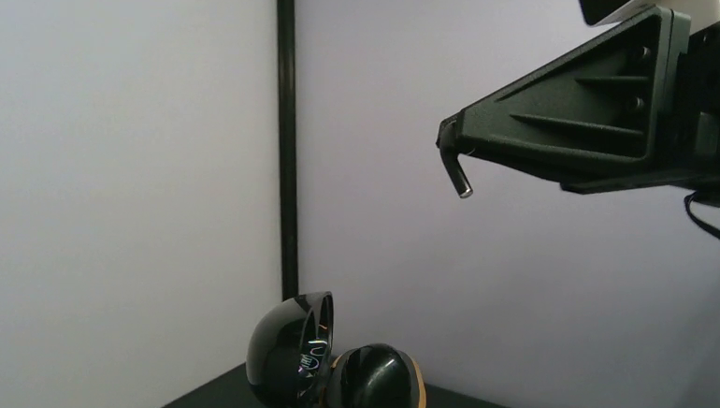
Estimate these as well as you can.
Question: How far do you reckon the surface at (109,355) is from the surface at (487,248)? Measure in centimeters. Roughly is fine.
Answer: About 63 cm

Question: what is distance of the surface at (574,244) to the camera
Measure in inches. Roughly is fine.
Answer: About 25 in

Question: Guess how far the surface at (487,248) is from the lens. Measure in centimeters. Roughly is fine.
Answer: About 70 cm

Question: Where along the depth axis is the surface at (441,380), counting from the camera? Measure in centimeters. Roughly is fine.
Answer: About 76 cm

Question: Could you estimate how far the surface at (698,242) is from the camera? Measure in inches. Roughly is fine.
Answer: About 21 in

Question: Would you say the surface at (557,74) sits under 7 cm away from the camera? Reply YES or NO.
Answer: NO

